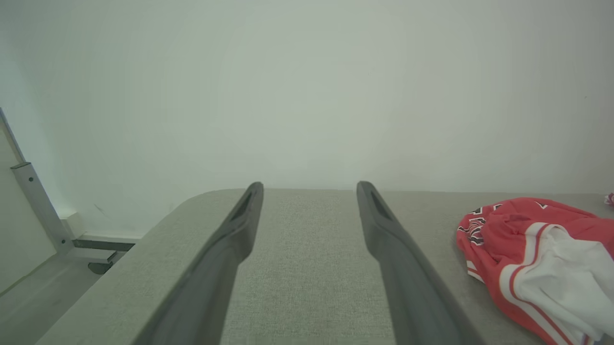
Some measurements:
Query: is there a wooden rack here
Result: No
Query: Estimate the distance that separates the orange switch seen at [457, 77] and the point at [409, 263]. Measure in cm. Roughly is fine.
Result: I can't see the orange switch here.
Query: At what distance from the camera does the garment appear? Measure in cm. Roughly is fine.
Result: Its depth is about 23 centimeters.
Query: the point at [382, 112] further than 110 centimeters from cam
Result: No
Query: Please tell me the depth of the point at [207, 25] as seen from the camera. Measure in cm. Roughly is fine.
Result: About 56 centimeters from the camera.
